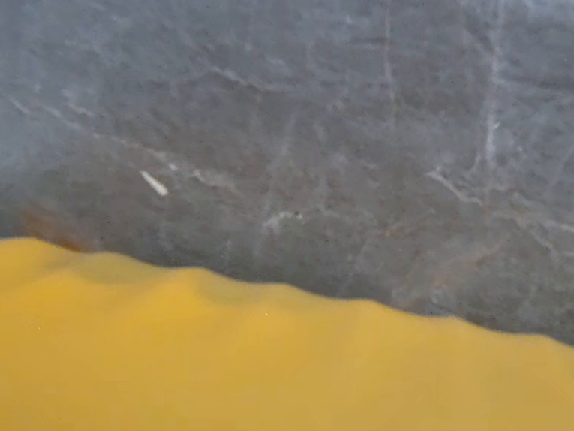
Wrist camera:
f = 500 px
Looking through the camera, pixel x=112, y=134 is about 0.105 meters away.
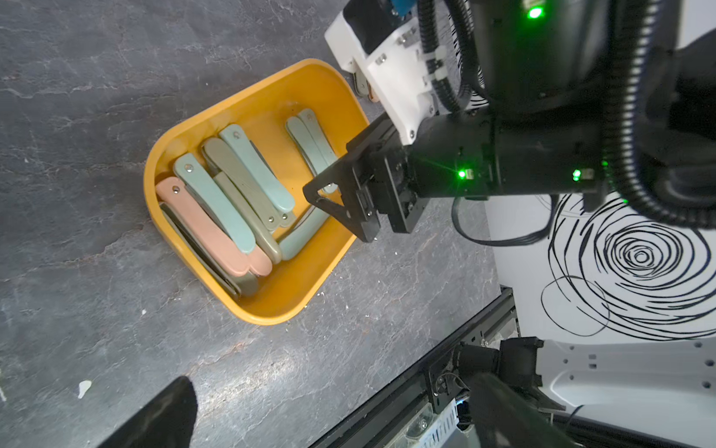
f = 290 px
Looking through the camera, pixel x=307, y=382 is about 0.315 meters away.
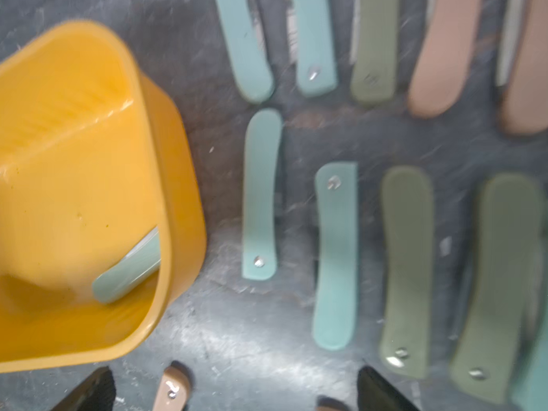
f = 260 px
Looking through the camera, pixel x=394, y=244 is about 0.155 meters away.
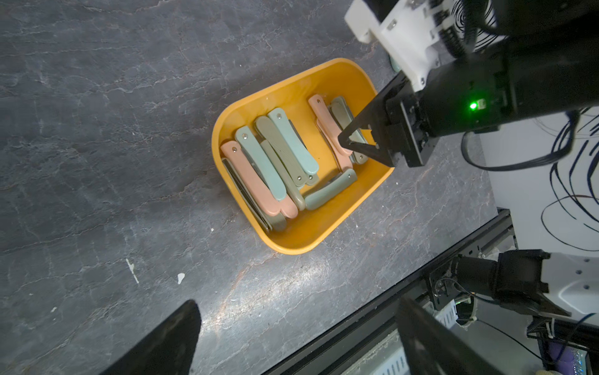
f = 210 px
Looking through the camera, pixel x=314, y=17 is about 0.351 meters away.
